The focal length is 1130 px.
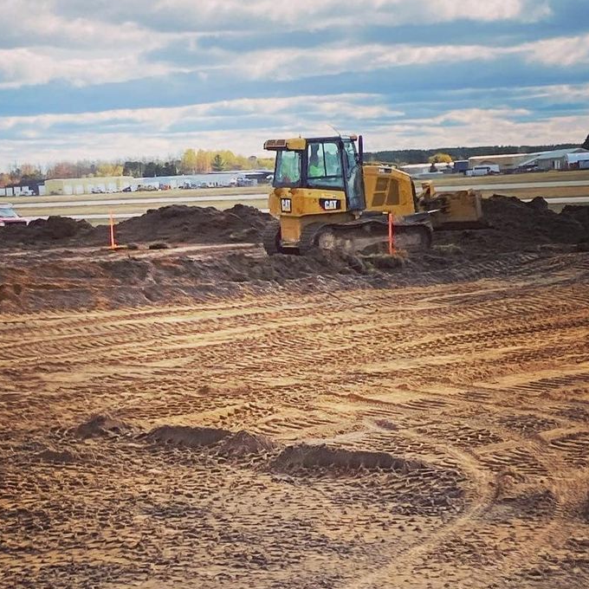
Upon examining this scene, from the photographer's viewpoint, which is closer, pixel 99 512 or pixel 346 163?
pixel 99 512

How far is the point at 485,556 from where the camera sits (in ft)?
24.9

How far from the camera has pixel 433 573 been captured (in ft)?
23.9

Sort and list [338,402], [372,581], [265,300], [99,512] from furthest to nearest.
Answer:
1. [265,300]
2. [338,402]
3. [99,512]
4. [372,581]

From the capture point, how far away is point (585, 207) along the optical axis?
126ft

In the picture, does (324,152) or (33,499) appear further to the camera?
(324,152)

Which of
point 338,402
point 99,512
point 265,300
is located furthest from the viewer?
point 265,300

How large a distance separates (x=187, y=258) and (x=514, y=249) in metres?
11.1

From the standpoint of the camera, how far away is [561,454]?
10188 millimetres

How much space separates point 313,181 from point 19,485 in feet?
60.9

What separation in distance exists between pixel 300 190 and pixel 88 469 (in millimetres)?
17811

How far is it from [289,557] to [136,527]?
54.7 inches

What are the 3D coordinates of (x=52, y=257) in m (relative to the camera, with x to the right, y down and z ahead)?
(-6.94, -1.05, 32.35)

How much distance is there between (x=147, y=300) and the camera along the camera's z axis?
2381 centimetres

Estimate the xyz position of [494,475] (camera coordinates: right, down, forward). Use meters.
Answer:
(1.69, 1.54, 9.55)

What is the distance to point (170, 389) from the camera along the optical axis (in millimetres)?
14011

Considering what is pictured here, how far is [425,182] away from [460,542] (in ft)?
83.6

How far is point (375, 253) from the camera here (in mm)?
29134

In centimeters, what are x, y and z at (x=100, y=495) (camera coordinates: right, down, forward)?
(-161, 167, 933)

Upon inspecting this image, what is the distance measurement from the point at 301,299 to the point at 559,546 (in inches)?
632

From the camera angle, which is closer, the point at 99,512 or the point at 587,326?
the point at 99,512

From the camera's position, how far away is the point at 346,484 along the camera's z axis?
9.46m

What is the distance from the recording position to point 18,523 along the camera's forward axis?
8.63 meters
